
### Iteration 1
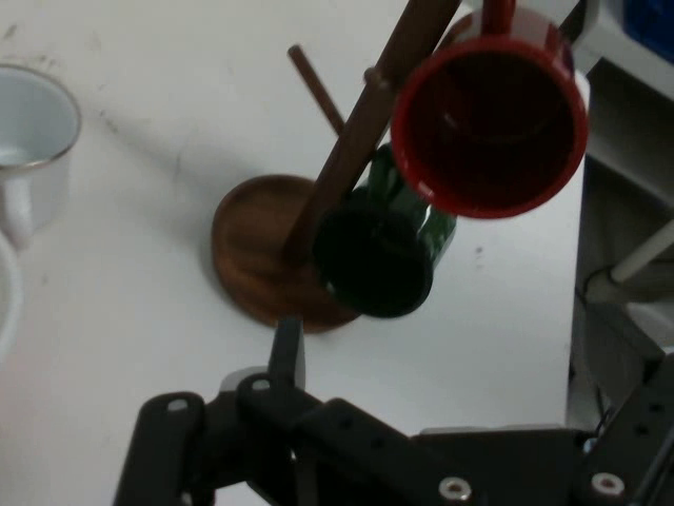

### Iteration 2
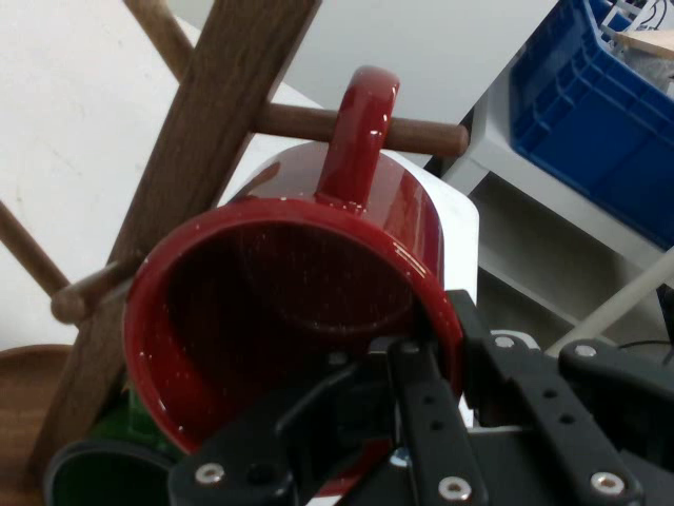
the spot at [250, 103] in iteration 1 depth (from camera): 569 millimeters
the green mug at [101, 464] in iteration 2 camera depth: 245 millimeters
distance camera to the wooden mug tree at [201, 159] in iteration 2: 182 millimeters
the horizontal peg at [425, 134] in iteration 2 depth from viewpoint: 176 millimeters
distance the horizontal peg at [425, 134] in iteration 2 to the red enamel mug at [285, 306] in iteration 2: 92 millimeters
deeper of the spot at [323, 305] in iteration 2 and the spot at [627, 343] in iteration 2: the spot at [627, 343] in iteration 2
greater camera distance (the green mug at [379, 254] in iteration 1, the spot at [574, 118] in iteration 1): the green mug at [379, 254] in iteration 1
